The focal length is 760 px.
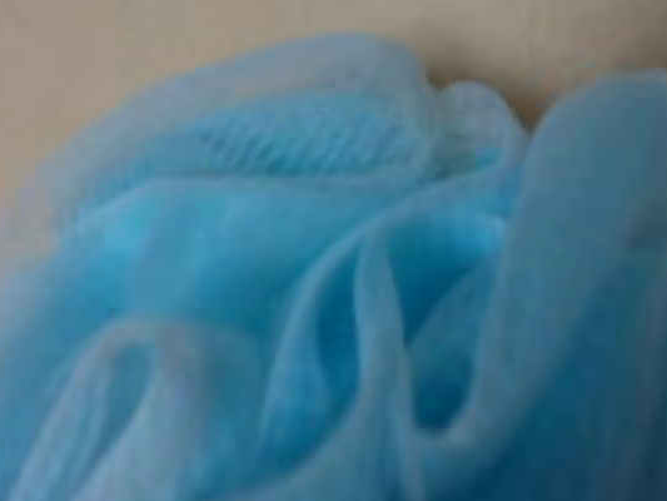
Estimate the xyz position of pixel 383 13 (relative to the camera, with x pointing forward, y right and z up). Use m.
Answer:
(0.144, 0.010, 0.045)

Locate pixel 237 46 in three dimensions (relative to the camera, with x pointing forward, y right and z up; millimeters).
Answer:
(146, -18, 39)

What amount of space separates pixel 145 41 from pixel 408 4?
50mm

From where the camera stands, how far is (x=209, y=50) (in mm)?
146

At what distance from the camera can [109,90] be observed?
0.15m

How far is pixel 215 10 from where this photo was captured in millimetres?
145

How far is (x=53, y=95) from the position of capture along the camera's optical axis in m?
0.15

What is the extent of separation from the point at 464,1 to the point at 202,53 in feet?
0.17

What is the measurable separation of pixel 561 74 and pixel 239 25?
0.204 feet

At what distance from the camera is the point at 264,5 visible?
14.5 cm

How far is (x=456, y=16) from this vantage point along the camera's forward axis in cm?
14.4

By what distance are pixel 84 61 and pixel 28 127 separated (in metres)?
0.02

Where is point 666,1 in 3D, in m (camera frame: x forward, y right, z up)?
(0.142, 0.063, 0.047)

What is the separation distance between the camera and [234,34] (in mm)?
146

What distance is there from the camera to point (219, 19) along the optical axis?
145 mm

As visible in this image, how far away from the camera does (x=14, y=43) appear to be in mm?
147
